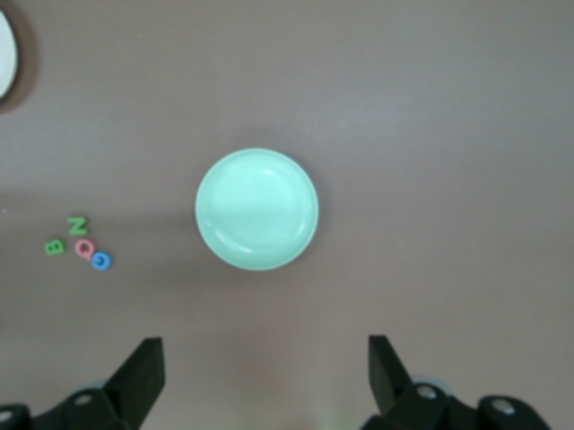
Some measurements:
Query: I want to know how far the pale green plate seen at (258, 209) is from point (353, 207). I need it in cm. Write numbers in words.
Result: Sixteen centimetres
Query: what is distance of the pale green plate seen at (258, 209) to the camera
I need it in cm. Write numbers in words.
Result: Fifty-eight centimetres
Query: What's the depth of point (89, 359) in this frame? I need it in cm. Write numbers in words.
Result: Sixty-four centimetres
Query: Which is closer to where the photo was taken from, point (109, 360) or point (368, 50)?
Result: Point (368, 50)
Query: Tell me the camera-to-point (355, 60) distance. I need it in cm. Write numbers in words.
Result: Fifty-four centimetres
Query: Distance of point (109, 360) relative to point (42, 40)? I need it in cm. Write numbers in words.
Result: Fifty-six centimetres
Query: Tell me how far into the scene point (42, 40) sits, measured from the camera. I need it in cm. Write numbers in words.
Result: Fifty-five centimetres
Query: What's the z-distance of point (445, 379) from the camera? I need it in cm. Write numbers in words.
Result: Sixty-three centimetres
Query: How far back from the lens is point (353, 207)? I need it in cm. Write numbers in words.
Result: Fifty-eight centimetres
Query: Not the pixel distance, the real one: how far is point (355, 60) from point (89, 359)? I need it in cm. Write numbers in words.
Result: Seventy-one centimetres
